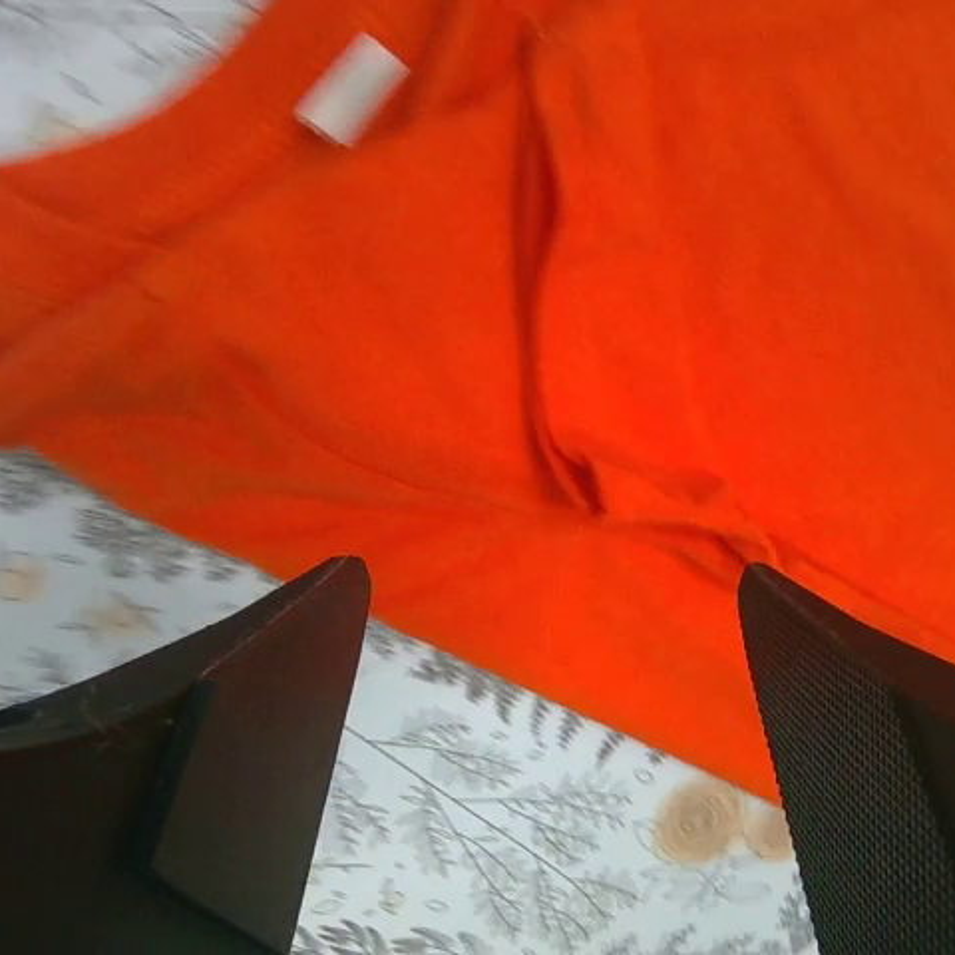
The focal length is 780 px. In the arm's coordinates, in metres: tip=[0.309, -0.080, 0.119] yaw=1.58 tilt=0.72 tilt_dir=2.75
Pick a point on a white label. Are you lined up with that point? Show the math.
White label: pixel (363, 78)
Spot straight below the gripper: (451, 477)
Error right in the image ~ -0.021 m
Error up in the image ~ 0.109 m
Image right, in the arm's axes = (cos(yaw), sin(yaw)) = (cos(1.58), sin(1.58)) = (-0.009, 1.000)
Image up, in the arm's axes = (-sin(yaw), cos(yaw)) = (-1.000, -0.009)
Move = error right * image right + error up * image up = -0.021 * (-0.009, 1.000) + 0.109 * (-1.000, -0.009) = (-0.109, -0.022) m
Goal = tip + move = (0.309, -0.080) + (-0.109, -0.022) = (0.200, -0.102) m
Distance to move = sqrt((-0.109)**2 + (-0.022)**2) = 0.111 m
Lined up (within 0.02 m)? 0.111 >= 0.02, so no
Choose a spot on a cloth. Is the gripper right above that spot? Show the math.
Cloth: pixel (818, 289)
Spot straight below the gripper: (451, 477)
Error right in the image ~ 0.129 m
Error up in the image ~ 0.057 m
Image right, in the arm's axes = (cos(yaw), sin(yaw)) = (cos(1.58), sin(1.58)) = (-0.009, 1.000)
Image up, in the arm's axes = (-sin(yaw), cos(yaw)) = (-1.000, -0.009)
Move = error right * image right + error up * image up = 0.129 * (-0.009, 1.000) + 0.057 * (-1.000, -0.009) = (-0.058, 0.128) m
Goal = tip + move = (0.309, -0.080) + (-0.058, 0.128) = (0.251, 0.048) m
Distance to move = sqrt((-0.058)**2 + 0.128**2) = 0.141 m
Lined up (within 0.02 m)? 0.141 >= 0.02, so no
